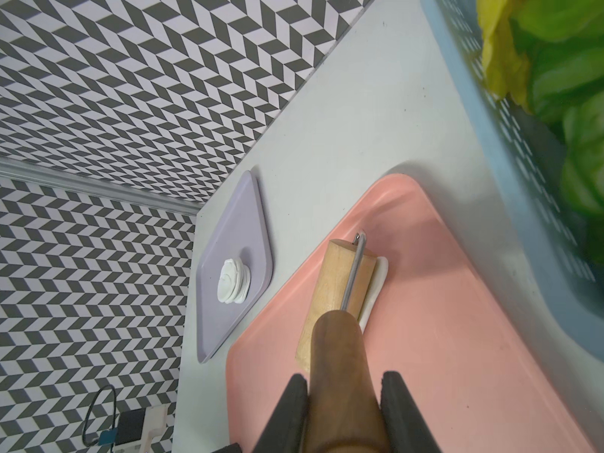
Query: Given the roller at column 332, row 282 and pixel column 137, row 365, return the one closer to the camera.
Result: the roller at column 332, row 282
Query: Is pixel column 202, row 170 out past 0.31 metres from the camera? Return a boolean.
Result: true
Query: how far apart the roller at column 332, row 282 and pixel column 202, row 170
Answer in metres.
Result: approx. 0.543 metres
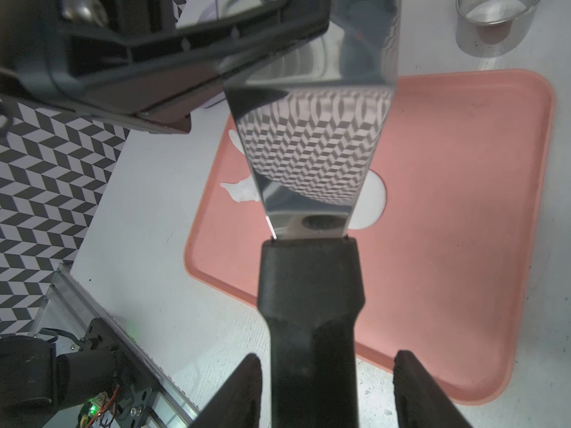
Query: Given pixel column 538, row 233 and pixel column 253, row 412, return the one closer to the camera.
Result: pixel column 253, row 412
Query: Is pixel column 93, row 139 out past 0.2 metres from the camera? Return a boolean.
Result: true
Query: how far apart pixel column 253, row 412 and pixel column 538, row 233
Answer in metres.
Result: approx. 0.230 metres
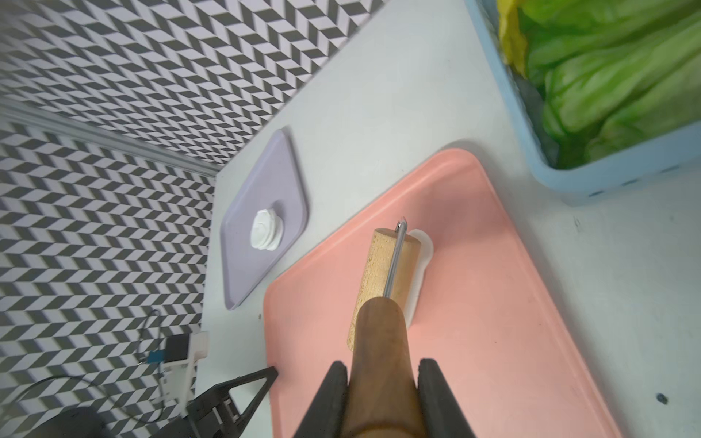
Query: Given the dumpling wrappers at column 265, row 234 and pixel column 449, row 302, return the one closer to the camera.
Result: pixel column 449, row 302
Query: Is pixel column 163, row 203 out past 0.5 metres from the camera? Return a boolean.
Result: true
Query: how far apart the dumpling wrappers at column 265, row 234 and pixel column 471, row 57
Answer in metres.
Result: approx. 0.361 metres
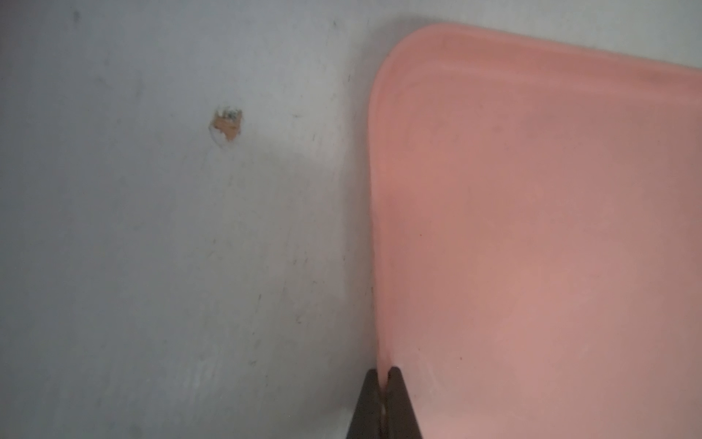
Query: Given pixel column 197, row 44 and pixel column 455, row 367, return the one closer to the camera.
Result: pixel column 197, row 44
Query: Is the desk at column 153, row 228 out past 0.2 metres from the camera? Return a boolean.
Result: false
Query: how far apart pixel column 197, row 44 and the desk at column 153, row 228
Answer in metres.
Result: approx. 0.058 metres
